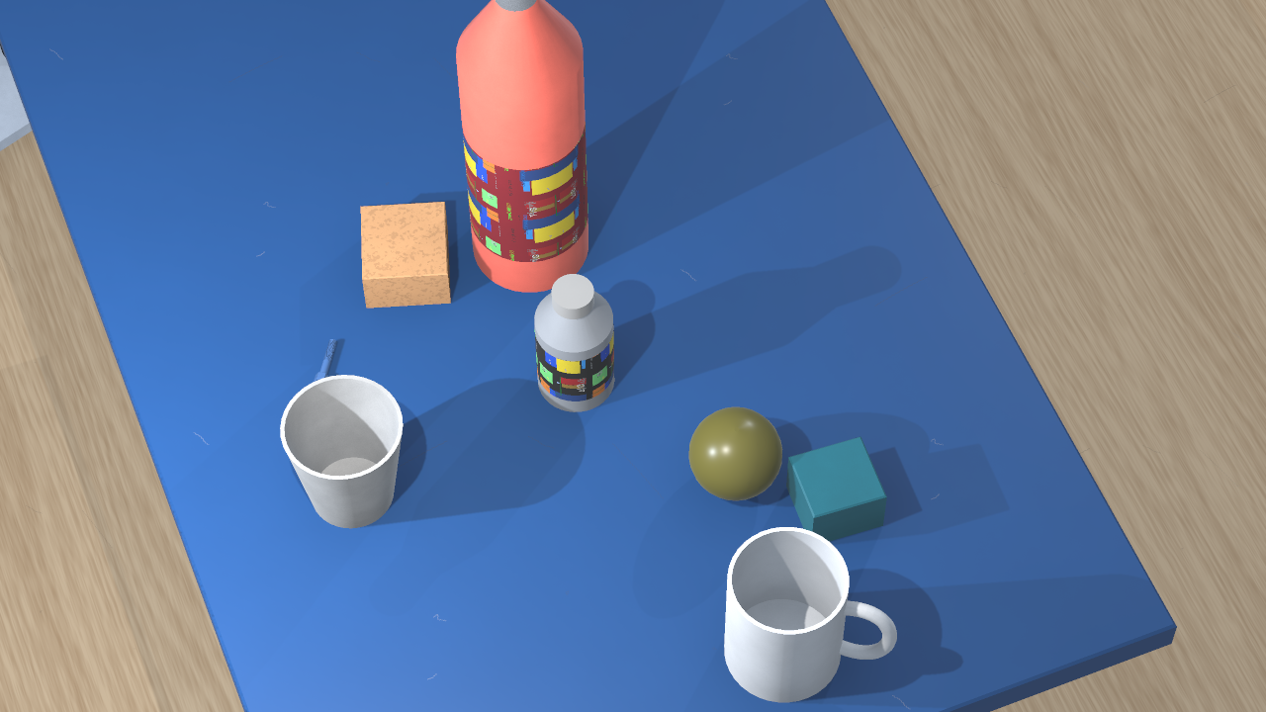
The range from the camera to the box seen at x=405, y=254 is 7.2 ft.
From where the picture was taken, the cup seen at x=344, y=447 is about 7.0 ft away.
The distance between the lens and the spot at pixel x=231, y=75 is 7.7 ft.
